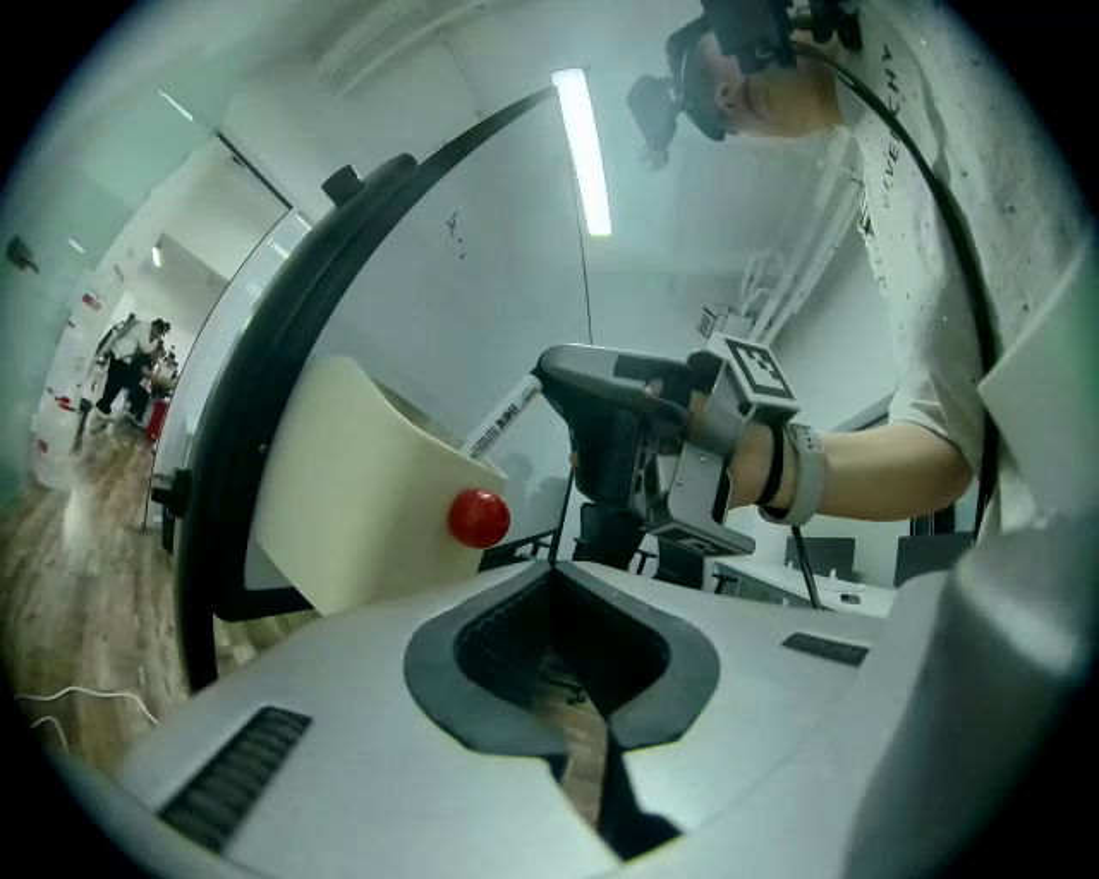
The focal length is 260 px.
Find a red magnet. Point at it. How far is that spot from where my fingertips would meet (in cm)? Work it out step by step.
Where the fingertips would meet: at (568, 555), depth ≈ 11.0 cm
Red magnet: at (478, 521), depth ≈ 12.2 cm
Ahead = object depth − fingertip depth = 12.2 − 11.0 = 1.2 cm
Right of the fingertips ≈ -4.3 cm
Down from the fingertips ≈ -1.2 cm
Distance = √(ahead² + right² + down²) = √(1.2² + (-4.3)² + (-1.2)²) = 4.6 cm
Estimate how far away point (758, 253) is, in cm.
170.9
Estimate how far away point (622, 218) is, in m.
2.094
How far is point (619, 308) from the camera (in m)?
2.856
